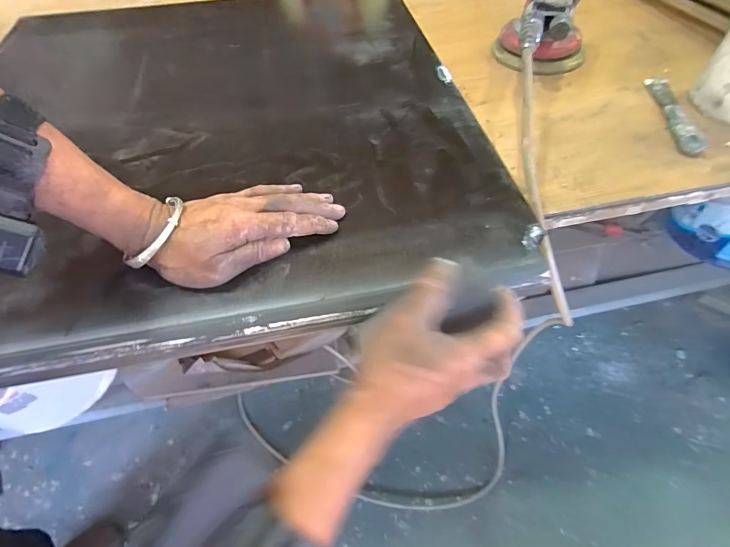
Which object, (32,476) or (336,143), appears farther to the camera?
(32,476)

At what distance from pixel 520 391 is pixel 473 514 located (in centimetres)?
31.8

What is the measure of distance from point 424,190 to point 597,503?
2.895ft

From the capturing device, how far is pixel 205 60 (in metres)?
0.472

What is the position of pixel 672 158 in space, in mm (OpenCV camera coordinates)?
(306, -114, 377)

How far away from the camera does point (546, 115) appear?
1.384 ft

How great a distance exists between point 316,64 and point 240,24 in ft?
0.529

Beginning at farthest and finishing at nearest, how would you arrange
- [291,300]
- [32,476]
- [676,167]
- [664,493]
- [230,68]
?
[32,476], [664,493], [230,68], [676,167], [291,300]

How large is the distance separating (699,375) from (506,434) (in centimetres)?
55.8

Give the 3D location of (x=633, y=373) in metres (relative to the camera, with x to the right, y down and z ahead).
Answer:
(0.725, 0.269, 1.022)

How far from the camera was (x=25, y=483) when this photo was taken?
0.910 m

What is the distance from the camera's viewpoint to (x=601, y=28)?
545 mm

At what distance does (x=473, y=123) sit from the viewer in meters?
0.400

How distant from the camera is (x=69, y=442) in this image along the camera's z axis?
970 millimetres

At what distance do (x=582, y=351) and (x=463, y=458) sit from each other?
466 millimetres

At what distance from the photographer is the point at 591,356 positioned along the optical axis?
1.057 meters

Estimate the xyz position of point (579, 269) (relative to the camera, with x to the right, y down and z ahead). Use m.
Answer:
(0.529, -0.009, 0.935)

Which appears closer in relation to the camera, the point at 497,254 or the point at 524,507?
the point at 497,254

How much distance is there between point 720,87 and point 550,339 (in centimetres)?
80.4

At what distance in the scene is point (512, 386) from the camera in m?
0.999

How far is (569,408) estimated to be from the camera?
976 mm

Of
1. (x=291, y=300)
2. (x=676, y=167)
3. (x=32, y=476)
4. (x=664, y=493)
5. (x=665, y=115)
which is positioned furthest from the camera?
(x=32, y=476)

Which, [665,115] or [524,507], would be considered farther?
[524,507]
